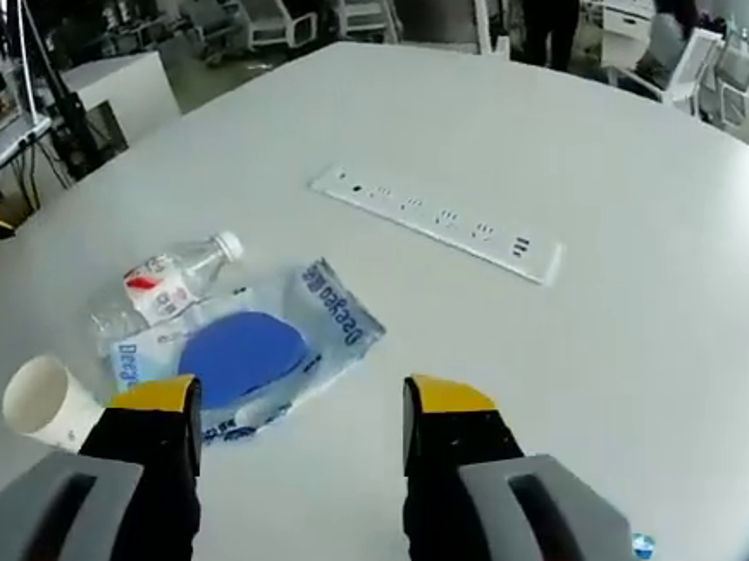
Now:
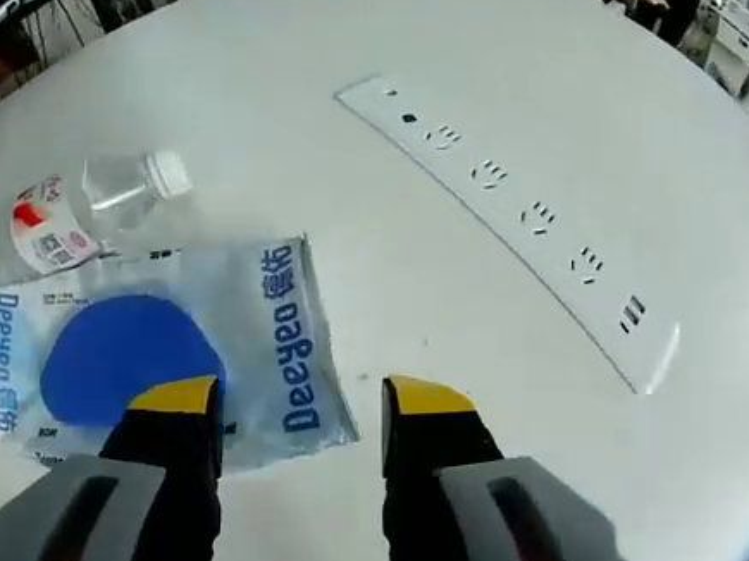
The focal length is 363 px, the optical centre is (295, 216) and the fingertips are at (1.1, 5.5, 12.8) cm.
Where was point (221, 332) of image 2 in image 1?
[293, 317]
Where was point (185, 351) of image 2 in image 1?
[275, 337]
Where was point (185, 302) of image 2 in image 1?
[265, 310]
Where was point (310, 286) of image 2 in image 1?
[335, 278]
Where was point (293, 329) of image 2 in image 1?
[333, 298]
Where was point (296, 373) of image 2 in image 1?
[342, 316]
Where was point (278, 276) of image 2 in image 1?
[314, 280]
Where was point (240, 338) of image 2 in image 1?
[305, 315]
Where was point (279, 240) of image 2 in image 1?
[308, 264]
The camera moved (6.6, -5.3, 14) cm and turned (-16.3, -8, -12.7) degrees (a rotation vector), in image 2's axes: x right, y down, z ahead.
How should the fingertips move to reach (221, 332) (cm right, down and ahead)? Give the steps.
Same point in image 1: (293, 317)
Lens distortion: small
With the camera's turn undone = (293, 317) rotated by (16.3, 8, 12.7) degrees = (333, 215)
Disparity in y = 215 - 332 = -117 px
Pixels from centre = 215 - 216 = -1 px
Depth = (focal length · move down - pixels from centre · move ahead) / disparity = (363 · (-5.3) - (-1) · 14) / (-117) = (-1923.9 - (-14)) / (-117) = -1909.9 / (-117) = 16.3 cm
Right of the camera ≈ -3.5 cm
Down from the camera ≈ 5.5 cm
Offset = (right, down, depth) - fingertips = (-3.5, 5.5, 16.3) - (1.1, 5.5, 12.8) = (-4.6, 0.0, 3.5) cm
Would the fingertips close on that exact spot? no
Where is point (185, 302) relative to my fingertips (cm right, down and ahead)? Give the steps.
Same point in image 1: (265, 310)
Lens distortion: small
With the camera's turn undone = (265, 310) rotated by (16.3, 8, 12.7) degrees = (308, 202)
Disparity in x = 308 - 185 = 123 px
Pixels from centre = 308 - 295 = 13 px
Depth = (focal length · move right - pixels from centre · move ahead) / disparity = (363 · 6.6 - 13 · 14) / 123 = (2395.8 - 182) / 123 = 2213.8 / 123 = 18.0 cm
Right of the camera ≈ -5.8 cm
Down from the camera ≈ 4.5 cm
Offset = (right, down, depth) - fingertips = (-5.8, 4.5, 18.0) - (1.1, 5.5, 12.8) = (-6.9, -1.0, 5.2) cm
Would the fingertips close on that exact spot? no
